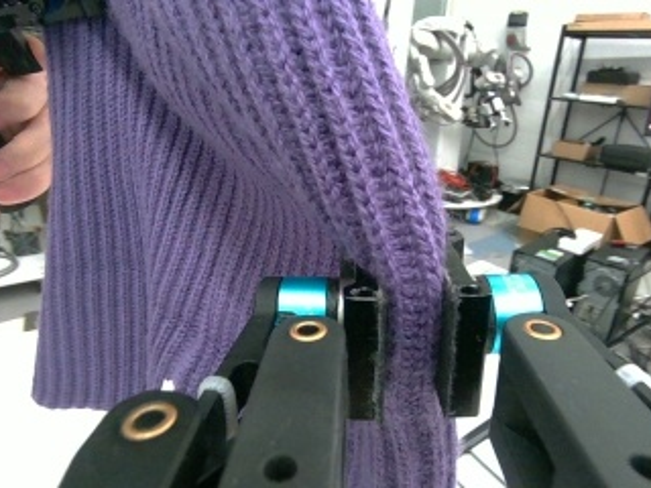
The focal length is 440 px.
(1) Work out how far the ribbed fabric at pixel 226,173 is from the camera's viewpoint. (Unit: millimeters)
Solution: 147 millimeters
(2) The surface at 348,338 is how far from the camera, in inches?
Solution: 3.3 inches
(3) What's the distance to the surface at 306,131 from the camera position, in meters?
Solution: 0.085 meters
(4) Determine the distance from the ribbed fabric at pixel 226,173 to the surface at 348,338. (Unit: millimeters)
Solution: 84 millimeters
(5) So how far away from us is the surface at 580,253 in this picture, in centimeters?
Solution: 152.5 centimeters
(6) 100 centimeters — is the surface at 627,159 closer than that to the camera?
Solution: no
